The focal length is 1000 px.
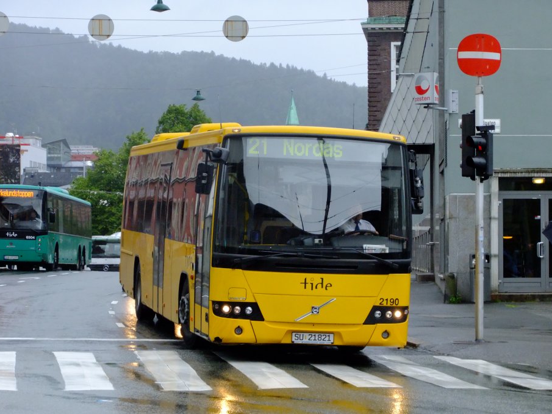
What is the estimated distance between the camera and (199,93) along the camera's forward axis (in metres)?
47.3

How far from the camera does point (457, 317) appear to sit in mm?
19260

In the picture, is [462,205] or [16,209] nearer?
[462,205]

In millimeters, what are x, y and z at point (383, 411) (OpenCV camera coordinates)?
(904, 1711, 8366)

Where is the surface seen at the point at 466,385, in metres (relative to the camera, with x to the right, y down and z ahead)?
(1.98, 1.86, 10.37)

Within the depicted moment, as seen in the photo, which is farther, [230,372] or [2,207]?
[2,207]

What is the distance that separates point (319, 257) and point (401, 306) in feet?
4.25

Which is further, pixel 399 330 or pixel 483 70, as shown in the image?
pixel 483 70

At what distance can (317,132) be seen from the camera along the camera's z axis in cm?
1226

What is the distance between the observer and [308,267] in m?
11.8

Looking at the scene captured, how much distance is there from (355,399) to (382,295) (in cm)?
322

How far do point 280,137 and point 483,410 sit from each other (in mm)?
4730

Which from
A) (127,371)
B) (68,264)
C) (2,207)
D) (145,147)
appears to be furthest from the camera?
(68,264)

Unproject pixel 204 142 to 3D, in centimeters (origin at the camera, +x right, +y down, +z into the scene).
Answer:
(-94, -85, 1313)

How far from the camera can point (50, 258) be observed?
4064cm

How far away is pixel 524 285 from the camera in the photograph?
898 inches

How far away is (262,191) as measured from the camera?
1190 centimetres

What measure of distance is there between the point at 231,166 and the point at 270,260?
4.03 feet

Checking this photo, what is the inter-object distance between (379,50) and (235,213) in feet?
163

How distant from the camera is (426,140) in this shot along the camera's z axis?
26.3 metres

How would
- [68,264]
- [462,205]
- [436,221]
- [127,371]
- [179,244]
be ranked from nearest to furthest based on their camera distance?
[127,371], [179,244], [462,205], [436,221], [68,264]

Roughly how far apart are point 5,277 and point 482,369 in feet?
84.9

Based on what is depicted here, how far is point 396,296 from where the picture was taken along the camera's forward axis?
40.1 ft
